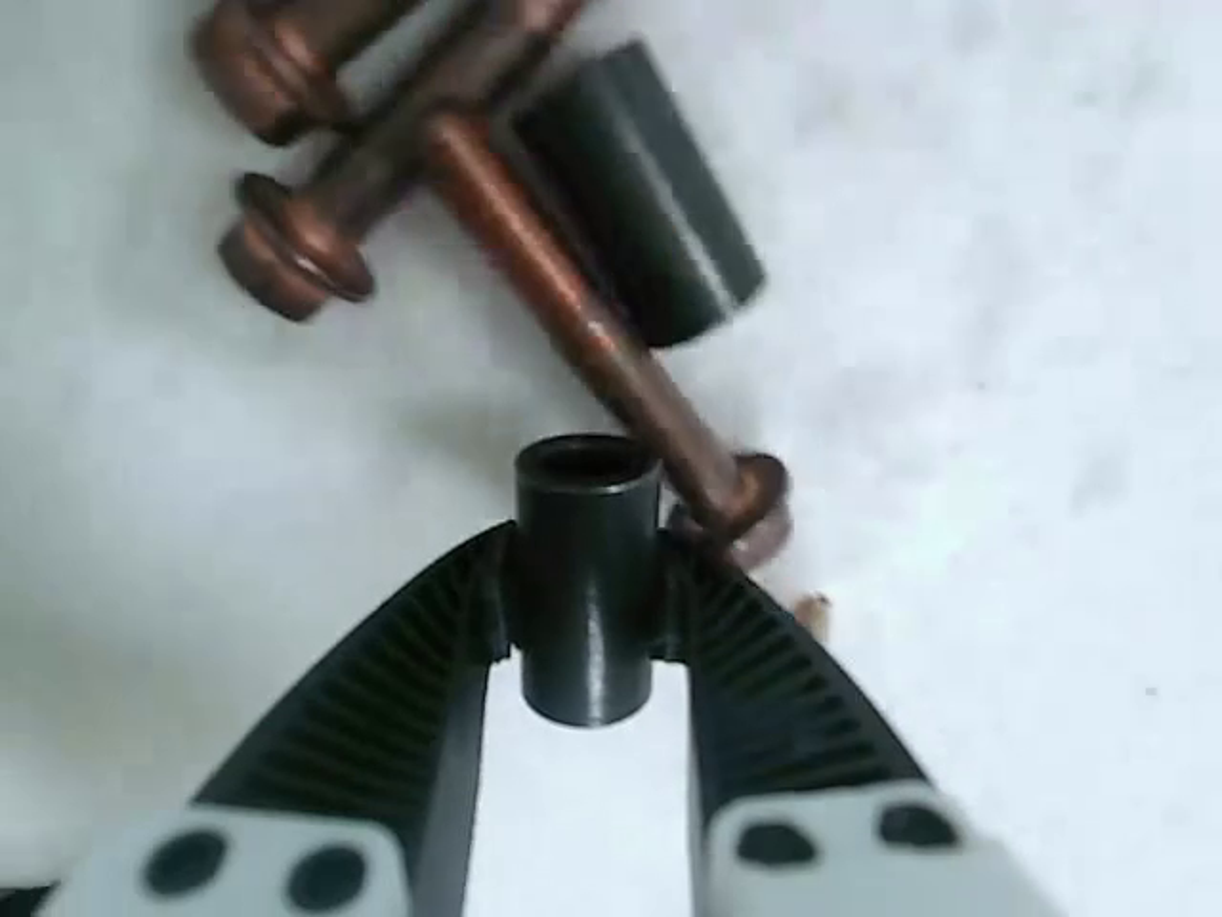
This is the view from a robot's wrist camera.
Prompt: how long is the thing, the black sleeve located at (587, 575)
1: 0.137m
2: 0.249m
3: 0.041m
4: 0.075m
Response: 3

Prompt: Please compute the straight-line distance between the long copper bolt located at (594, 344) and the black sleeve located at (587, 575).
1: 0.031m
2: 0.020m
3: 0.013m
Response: 1

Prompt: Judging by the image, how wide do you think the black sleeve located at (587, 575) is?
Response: 0.022m

